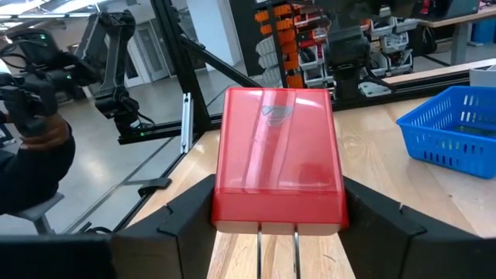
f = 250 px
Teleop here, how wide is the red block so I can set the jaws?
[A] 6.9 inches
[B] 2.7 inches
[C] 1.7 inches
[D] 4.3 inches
[C] 1.7 inches

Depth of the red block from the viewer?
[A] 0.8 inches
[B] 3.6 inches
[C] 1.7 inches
[B] 3.6 inches

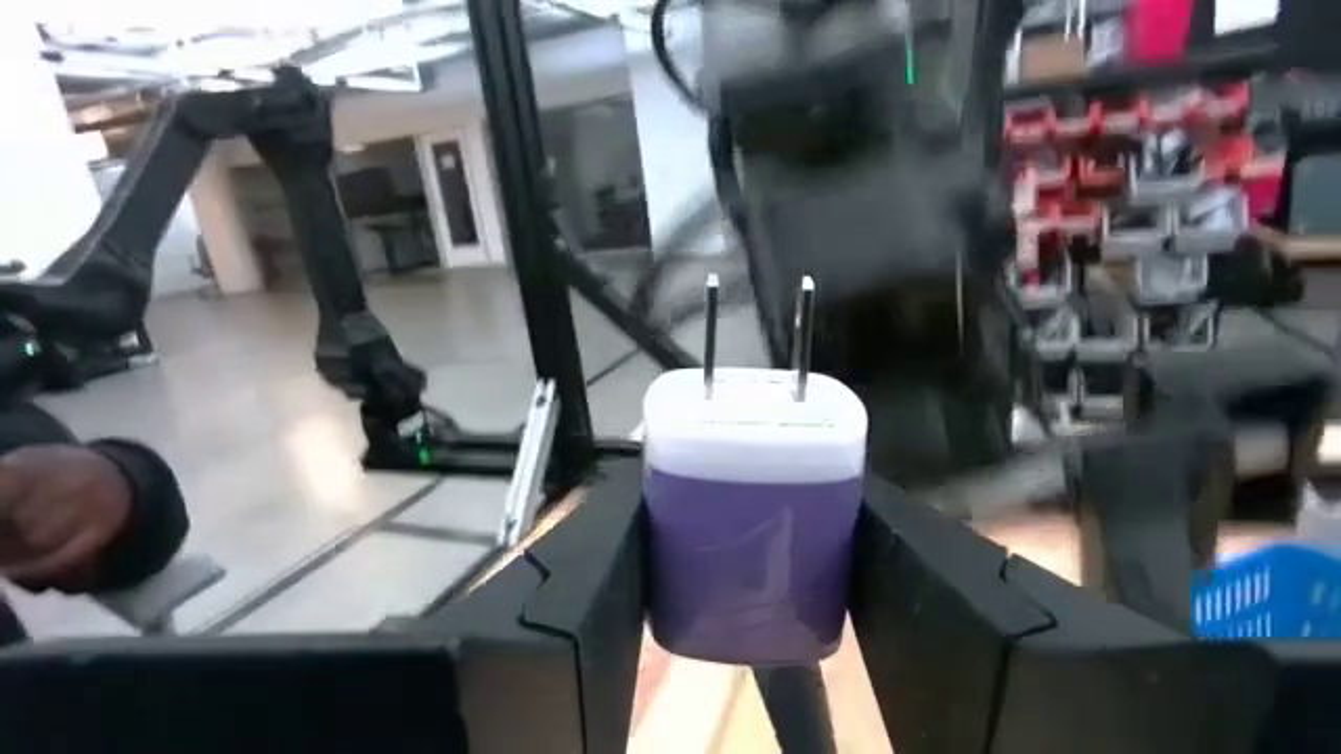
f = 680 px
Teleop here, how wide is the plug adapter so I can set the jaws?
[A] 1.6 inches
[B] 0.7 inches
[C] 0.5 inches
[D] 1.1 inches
[D] 1.1 inches

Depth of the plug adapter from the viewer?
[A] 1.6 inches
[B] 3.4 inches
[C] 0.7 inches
[B] 3.4 inches

